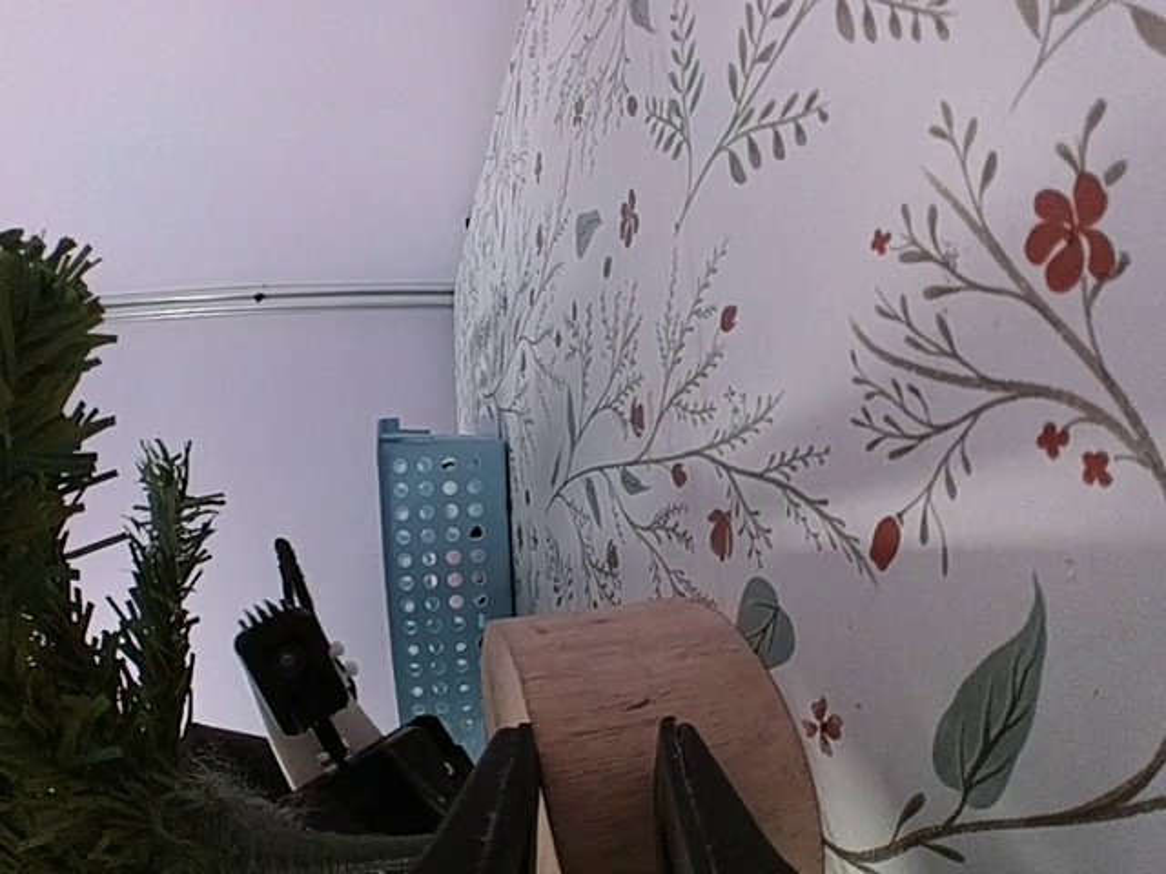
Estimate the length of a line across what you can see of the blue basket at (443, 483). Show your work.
True span ≈ 8.0 cm
Opposite edges: (387, 590), (511, 584)
Apparent span = sqrt((511 - 387)^2 + (590 - 584)^2) = 124 px
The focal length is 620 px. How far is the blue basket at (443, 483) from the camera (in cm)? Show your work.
Distance from the camera = focal length * true span / apparent span = 620 * 8.0 / 124 = 40.0 cm
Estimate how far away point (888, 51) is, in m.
0.074
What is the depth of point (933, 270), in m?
0.073
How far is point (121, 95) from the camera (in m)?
0.353
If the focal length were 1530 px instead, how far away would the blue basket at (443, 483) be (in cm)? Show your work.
Distance from the camera = focal length * true span / apparent span = 1530 * 8.0 / 124 = 98.7 cm
